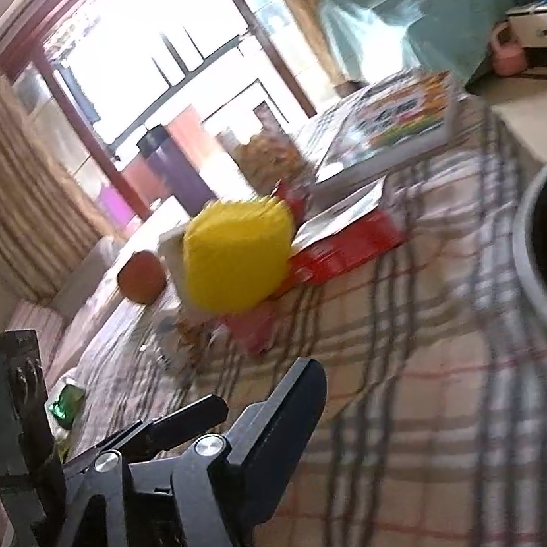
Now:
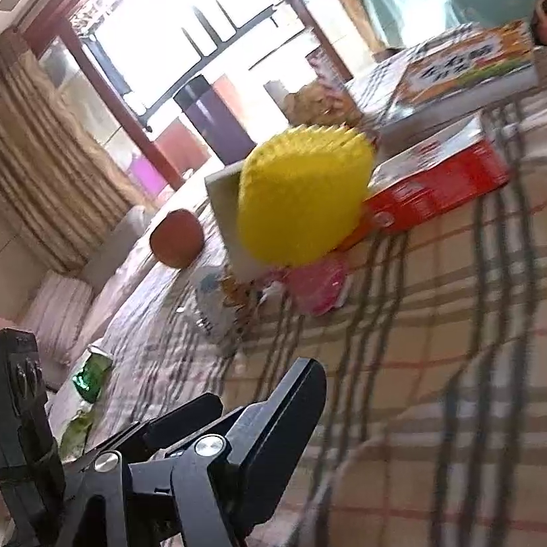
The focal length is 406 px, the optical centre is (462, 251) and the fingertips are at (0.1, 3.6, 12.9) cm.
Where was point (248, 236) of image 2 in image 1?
[193, 290]
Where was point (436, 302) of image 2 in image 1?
[340, 346]
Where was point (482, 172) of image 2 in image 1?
[379, 235]
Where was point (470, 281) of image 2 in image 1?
[365, 330]
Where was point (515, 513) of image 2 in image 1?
[379, 517]
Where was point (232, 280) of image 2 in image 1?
[186, 323]
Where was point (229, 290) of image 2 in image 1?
[183, 331]
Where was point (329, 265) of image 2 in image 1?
[263, 311]
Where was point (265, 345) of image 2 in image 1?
[214, 379]
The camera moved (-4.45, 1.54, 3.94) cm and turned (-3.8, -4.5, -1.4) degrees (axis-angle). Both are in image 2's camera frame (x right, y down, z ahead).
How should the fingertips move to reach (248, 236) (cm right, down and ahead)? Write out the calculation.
In image 1: (193, 290)
Lens distortion: too large to triangulate
Depth ≈ 21.1 cm
Right of the camera ≈ -12.3 cm
Down from the camera ≈ -0.9 cm
Offset = (right, down, depth) − fingertips = (-12.3, -0.9, 21.1) − (0.1, 3.6, 12.9) = (-12.4, -4.5, 8.2) cm
Between the fingers? no
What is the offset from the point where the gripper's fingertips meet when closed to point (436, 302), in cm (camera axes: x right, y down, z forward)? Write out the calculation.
In image 1: (340, 346)
Lens distortion: too large to triangulate
Depth ≈ 20.9 cm
Right of the camera = (x − centre x) × depth ÷ focal length = (436 − 462) × 20.9 ÷ 406 = -1.3 cm
Down from the camera = (y − centre y) × depth ÷ focal length = (302 − 251) × 20.9 ÷ 406 = 2.6 cm
Offset = (right, down, depth) − fingertips = (-1.3, 2.6, 20.9) − (0.1, 3.6, 12.9) = (-1.4, -1.0, 8.0) cm
Between the fingers? no
